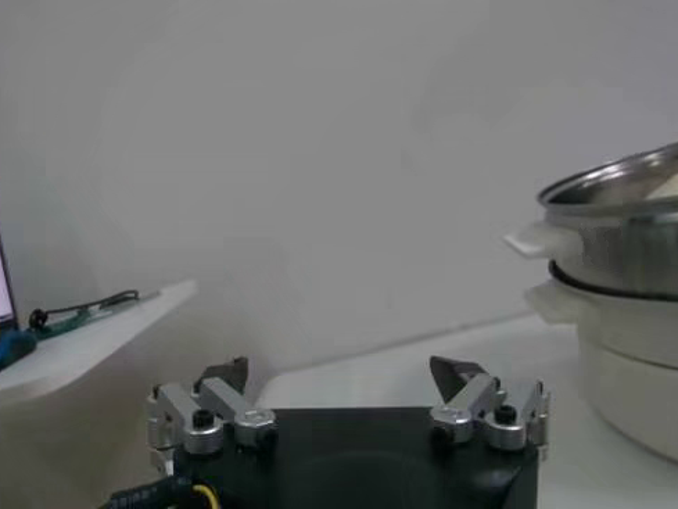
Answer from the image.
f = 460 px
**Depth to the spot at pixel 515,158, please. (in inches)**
The camera is 27.8 in from the spot at pixel 515,158.

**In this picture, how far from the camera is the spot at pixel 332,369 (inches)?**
I'd say 29.8 in.

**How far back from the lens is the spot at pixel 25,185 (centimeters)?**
Maybe 78.1 cm.

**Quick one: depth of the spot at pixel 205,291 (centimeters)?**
Looks like 79.1 cm.

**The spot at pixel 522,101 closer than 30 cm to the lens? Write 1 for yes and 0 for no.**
0

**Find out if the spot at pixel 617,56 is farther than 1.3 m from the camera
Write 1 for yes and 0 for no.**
0

